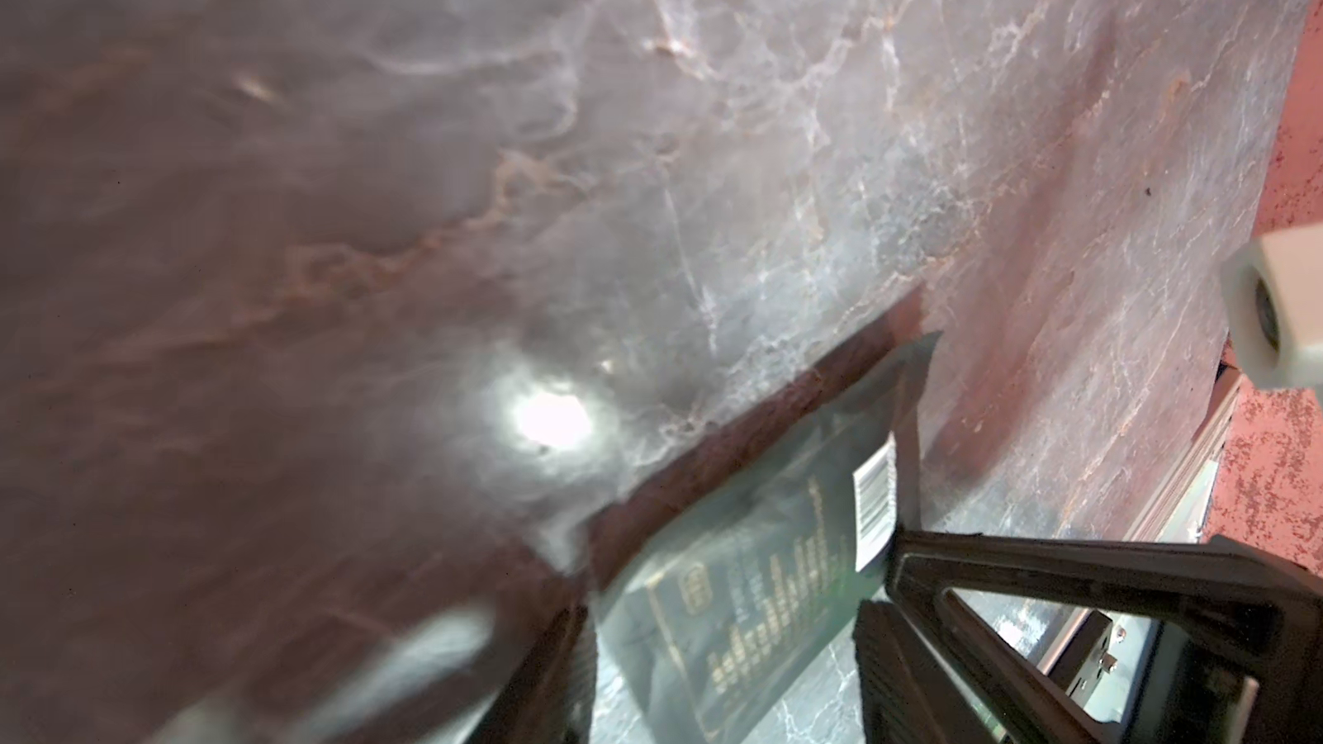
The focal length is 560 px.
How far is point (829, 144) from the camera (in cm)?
10.0
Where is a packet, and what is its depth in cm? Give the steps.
Position in the image: (746, 583)
Endpoints: (644, 714), (938, 335)
Apparent size = √((938 − 644)² + (714 − 335)²) = 480 px
True size ≈ 10.5 cm
Distance from the camera = focal length × true size ÷ apparent size = 560 × 10.5 ÷ 480 = 12.2 cm
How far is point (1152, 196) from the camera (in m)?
0.203
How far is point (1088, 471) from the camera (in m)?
0.251
